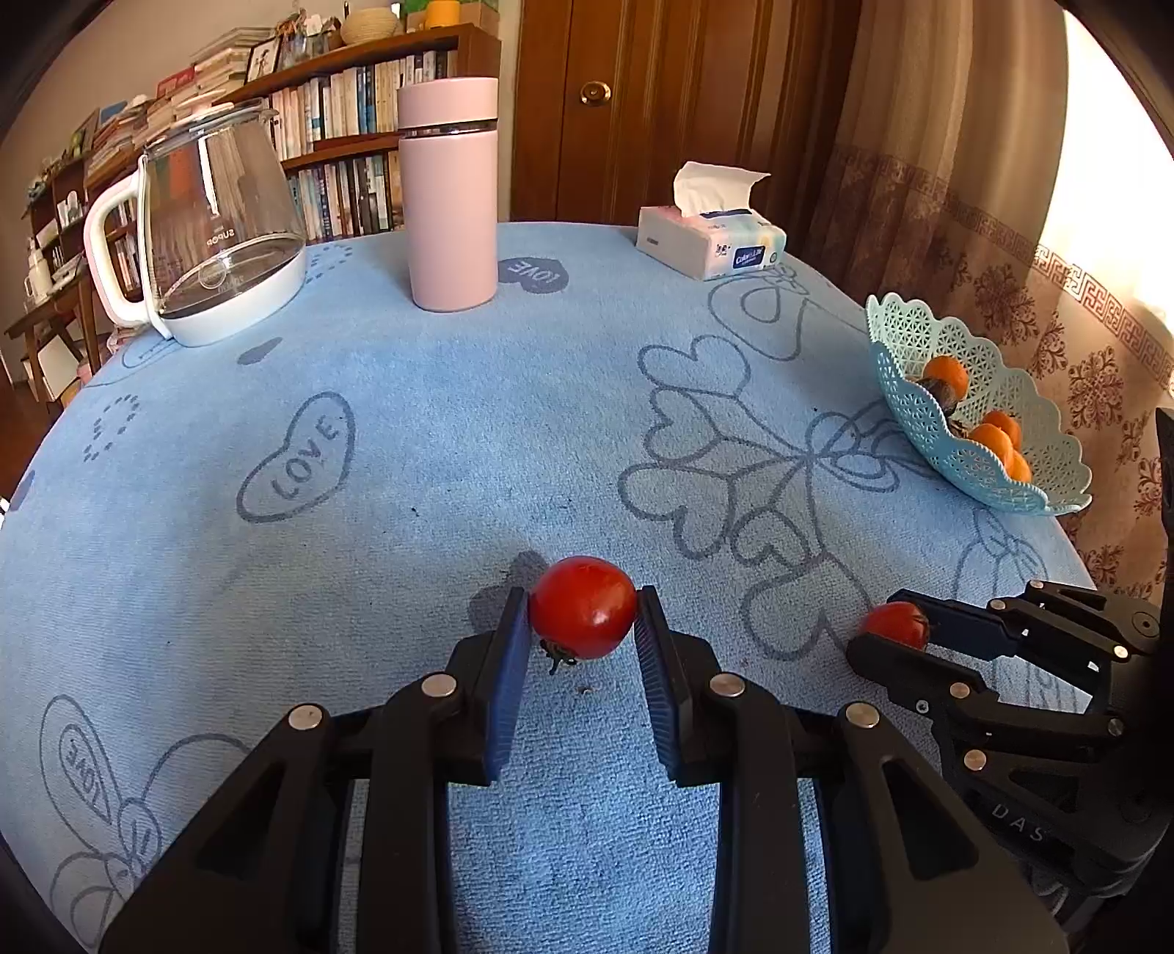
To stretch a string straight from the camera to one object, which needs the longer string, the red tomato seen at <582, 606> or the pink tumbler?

The pink tumbler.

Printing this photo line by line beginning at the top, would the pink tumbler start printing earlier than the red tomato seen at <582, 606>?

Yes.

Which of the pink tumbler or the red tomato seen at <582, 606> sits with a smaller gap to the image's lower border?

The red tomato.

